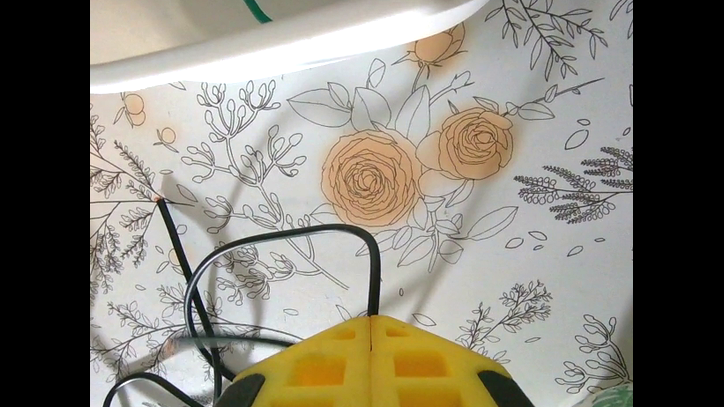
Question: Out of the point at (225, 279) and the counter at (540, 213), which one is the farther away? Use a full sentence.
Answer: When the point at (225, 279) and the counter at (540, 213) are compared by camera distance, the farther is the point at (225, 279).

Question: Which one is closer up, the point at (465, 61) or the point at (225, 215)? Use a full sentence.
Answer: Of the point at (465, 61) and the point at (225, 215), the lower depth value goes to the point at (465, 61).

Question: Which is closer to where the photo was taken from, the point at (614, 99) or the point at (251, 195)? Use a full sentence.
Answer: Between the point at (614, 99) and the point at (251, 195), the lens is nearest to the point at (614, 99).

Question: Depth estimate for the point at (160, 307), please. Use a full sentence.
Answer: The estimated depth of the point at (160, 307) from the camera is 6.5 inches.

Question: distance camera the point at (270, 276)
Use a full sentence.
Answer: The point at (270, 276) sits 5.9 inches from the camera.

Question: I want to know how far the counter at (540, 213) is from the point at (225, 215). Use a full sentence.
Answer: Going straight from the counter at (540, 213) to the point at (225, 215) covers 5.0 inches.

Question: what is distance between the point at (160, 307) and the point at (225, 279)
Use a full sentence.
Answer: Going straight from the point at (160, 307) to the point at (225, 279) covers 1.6 inches.

